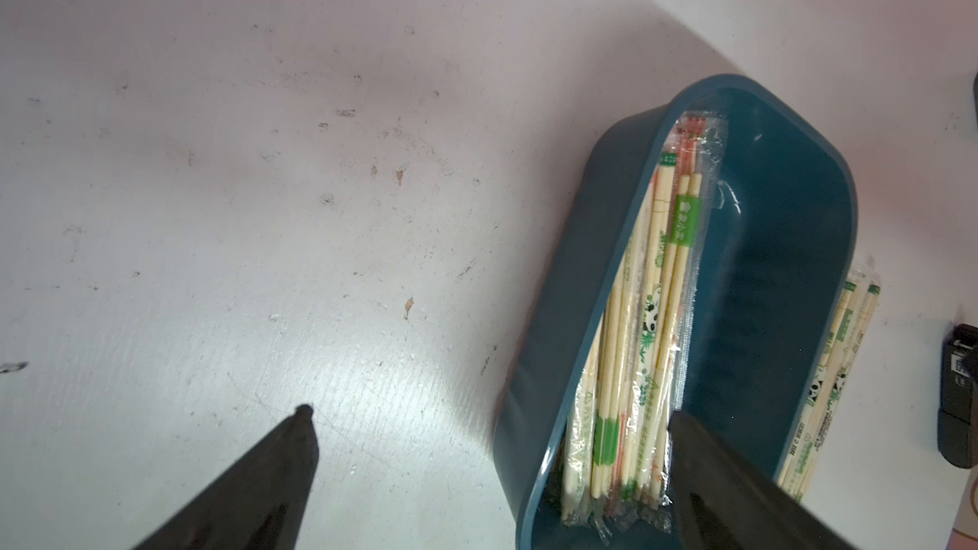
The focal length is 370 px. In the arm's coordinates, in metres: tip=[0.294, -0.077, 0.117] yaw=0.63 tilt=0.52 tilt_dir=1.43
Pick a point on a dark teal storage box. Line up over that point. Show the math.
Dark teal storage box: at (780, 240)
Spot straight below the gripper: (411, 313)
Offset right in the picture ≈ 0.239 m
Offset up in the picture ≈ 0.025 m
Picture right, in the arm's axes = (cos(yaw), sin(yaw)) = (cos(0.63), sin(0.63)) = (0.808, 0.589)
Picture up, in the arm's axes = (-sin(yaw), cos(yaw)) = (-0.589, 0.808)
Move = offset right * picture right + offset up * picture up = 0.239 * (0.808, 0.589) + 0.025 * (-0.589, 0.808) = (0.178, 0.161) m
New position = tip + move = (0.294, -0.077) + (0.178, 0.161) = (0.472, 0.084) m
Length of the move = sqrt(0.178^2 + 0.161^2) = 0.240 m
Lined up to begin with (within 0.02 m)? 0.240 >= 0.02, so no
